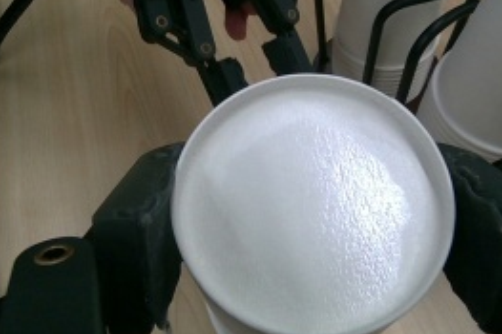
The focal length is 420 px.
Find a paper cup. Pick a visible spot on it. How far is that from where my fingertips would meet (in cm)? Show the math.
Where the fingertips would meet: at (304, 174), depth ≈ 11.2 cm
Paper cup: at (313, 207), depth ≈ 8.3 cm
Forward = object depth - fingertip depth = 8.3 - 11.2 = -2.9 cm
Right of the fingertips ≈ -0.1 cm
Down from the fingertips ≈ 0.5 cm
Straight-line distance = √(forward² + right² + down²) = √((-2.9)² + (-0.1)² + 0.5²) = 2.9 cm
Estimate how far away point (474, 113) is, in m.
0.195
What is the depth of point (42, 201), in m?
0.329
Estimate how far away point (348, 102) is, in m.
0.092
